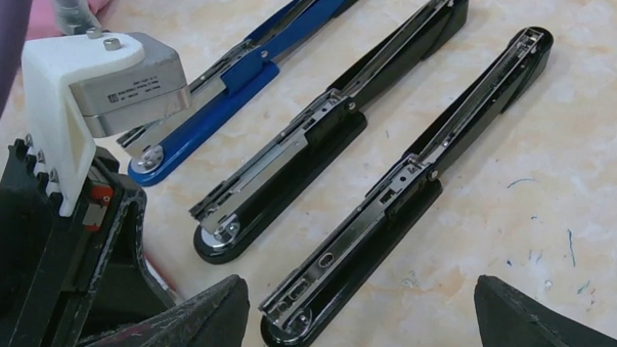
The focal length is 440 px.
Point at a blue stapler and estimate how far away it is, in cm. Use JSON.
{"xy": [160, 142], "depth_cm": 35.5}
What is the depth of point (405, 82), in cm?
35.4
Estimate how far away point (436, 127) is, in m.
0.298
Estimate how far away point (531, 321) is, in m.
0.101
